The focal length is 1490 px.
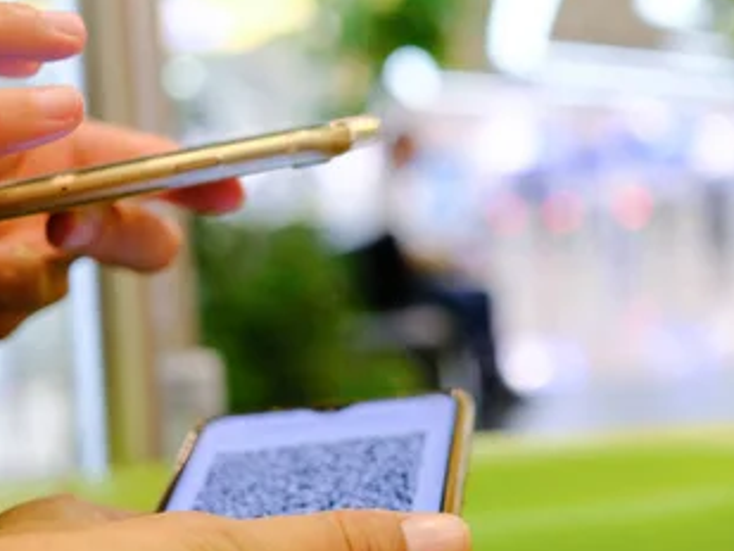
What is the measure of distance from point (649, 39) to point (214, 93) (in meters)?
8.71

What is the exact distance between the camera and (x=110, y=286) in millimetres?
2732

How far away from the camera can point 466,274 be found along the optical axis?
27.4ft

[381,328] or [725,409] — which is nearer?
[381,328]

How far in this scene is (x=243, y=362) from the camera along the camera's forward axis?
447 centimetres

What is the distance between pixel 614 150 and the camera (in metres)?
20.9

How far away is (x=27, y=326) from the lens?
2594mm

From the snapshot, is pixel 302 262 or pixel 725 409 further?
pixel 725 409

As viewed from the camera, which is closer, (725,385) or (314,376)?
(314,376)

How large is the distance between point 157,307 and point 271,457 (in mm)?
1974

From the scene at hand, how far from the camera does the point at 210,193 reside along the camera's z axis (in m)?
1.14

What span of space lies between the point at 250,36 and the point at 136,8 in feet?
26.7

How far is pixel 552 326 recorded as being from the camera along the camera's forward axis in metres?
12.9

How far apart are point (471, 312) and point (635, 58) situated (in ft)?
37.0

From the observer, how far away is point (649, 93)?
21156 mm

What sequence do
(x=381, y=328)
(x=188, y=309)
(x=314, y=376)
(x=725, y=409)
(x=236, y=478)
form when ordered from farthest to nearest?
(x=725, y=409) → (x=381, y=328) → (x=314, y=376) → (x=188, y=309) → (x=236, y=478)

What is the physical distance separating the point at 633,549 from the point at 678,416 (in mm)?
5913

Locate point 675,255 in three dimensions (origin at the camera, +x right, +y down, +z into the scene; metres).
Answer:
(3.56, -0.23, 16.97)

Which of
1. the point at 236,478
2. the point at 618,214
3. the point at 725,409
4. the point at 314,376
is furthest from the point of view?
the point at 618,214

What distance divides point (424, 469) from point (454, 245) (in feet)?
38.2

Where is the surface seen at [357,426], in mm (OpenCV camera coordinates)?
(-7, 106, 1045)

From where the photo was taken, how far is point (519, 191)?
62.3 ft

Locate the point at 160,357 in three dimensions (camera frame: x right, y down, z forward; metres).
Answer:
(-0.40, 0.16, 2.90)
